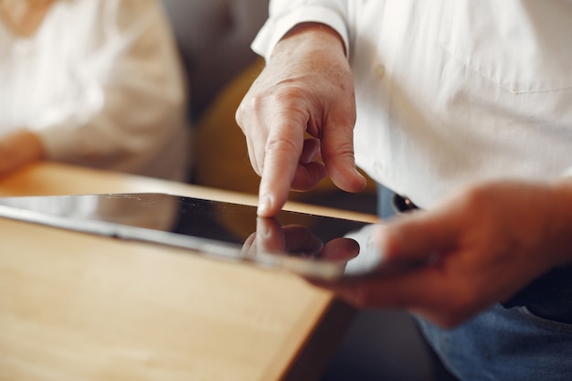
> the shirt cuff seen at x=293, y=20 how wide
66 millimetres
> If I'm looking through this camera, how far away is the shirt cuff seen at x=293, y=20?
817 millimetres
